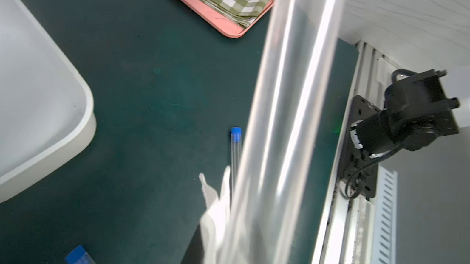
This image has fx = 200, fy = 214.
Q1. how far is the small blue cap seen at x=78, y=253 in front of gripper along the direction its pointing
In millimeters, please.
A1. 64 mm.

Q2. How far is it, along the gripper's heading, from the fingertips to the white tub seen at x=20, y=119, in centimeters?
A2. 16.0 cm.

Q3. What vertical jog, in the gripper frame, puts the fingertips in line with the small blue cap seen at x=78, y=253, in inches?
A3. 4.9 in down.

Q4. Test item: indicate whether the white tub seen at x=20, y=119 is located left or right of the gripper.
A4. Left.

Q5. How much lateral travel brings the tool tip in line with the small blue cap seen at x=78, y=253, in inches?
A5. 6.1 in to the left.

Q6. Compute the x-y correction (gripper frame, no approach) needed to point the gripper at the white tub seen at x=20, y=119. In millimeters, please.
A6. 257 mm to the left and 27 mm down.

